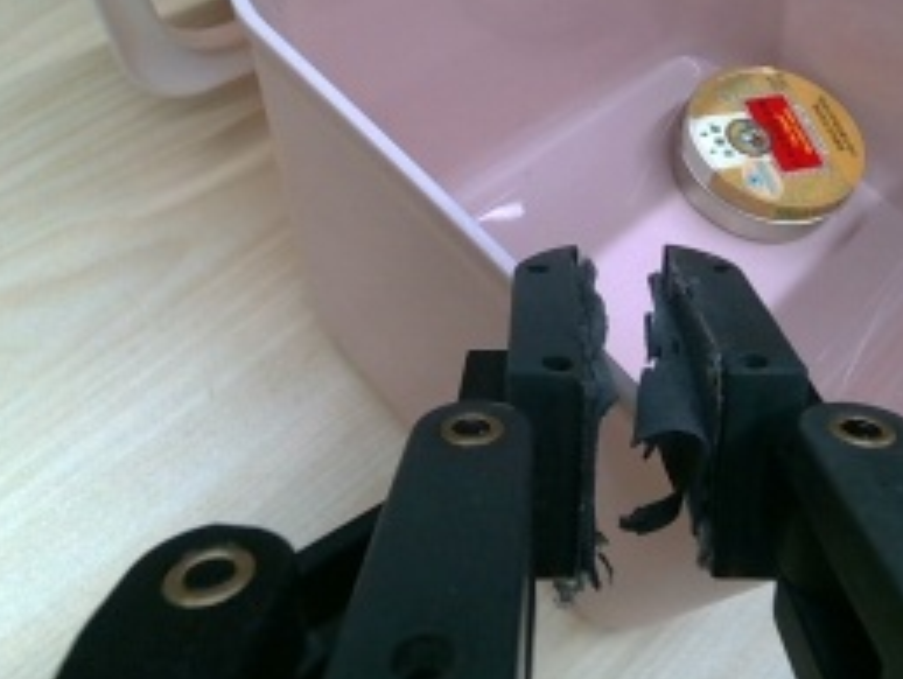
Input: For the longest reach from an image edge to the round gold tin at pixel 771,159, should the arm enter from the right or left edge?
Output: left
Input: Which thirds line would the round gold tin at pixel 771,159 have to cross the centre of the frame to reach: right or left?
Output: left
